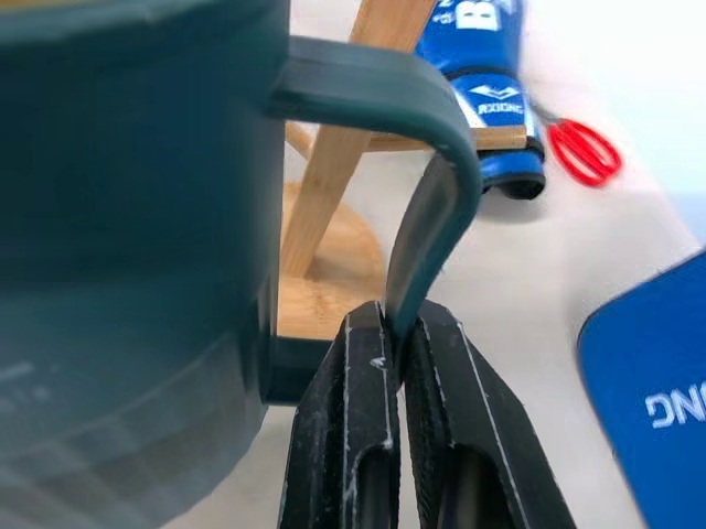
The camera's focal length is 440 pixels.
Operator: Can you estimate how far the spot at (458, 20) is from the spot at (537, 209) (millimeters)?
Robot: My estimate is 161 millimeters.
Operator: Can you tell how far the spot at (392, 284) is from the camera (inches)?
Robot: Somewhere near 3.3 inches.
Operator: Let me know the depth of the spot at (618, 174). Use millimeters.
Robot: I'd say 410 millimeters.
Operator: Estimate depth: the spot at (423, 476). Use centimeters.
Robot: Around 6.8 centimeters.
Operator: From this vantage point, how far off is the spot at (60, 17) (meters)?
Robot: Estimated at 0.060 meters.
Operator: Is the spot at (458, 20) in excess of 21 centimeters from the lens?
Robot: yes
